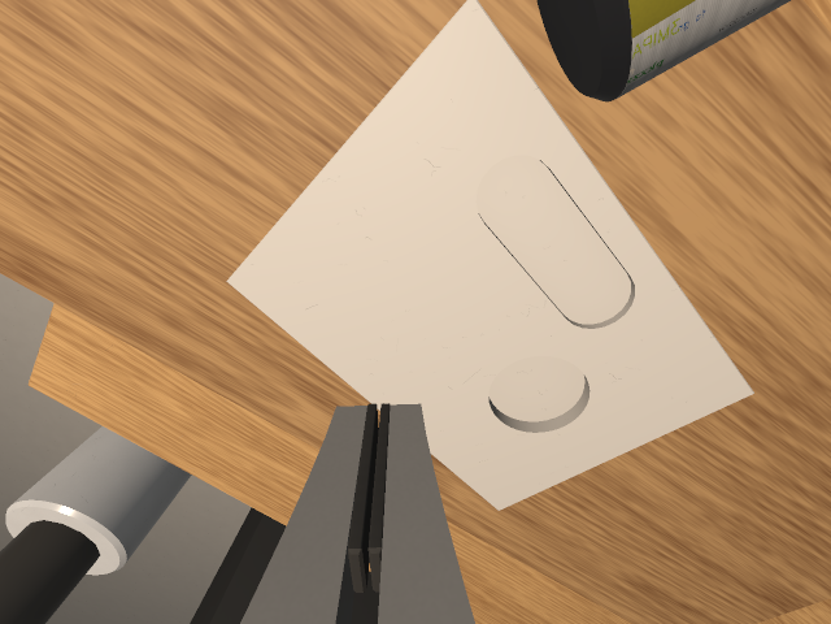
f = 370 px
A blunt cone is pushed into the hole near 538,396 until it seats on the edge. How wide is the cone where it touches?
5 centimetres
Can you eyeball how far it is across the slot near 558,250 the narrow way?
3 centimetres
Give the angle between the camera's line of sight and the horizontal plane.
62 degrees
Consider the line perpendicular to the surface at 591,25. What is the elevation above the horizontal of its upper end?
0 degrees
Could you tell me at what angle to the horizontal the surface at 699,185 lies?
0 degrees
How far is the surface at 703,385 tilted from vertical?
90 degrees
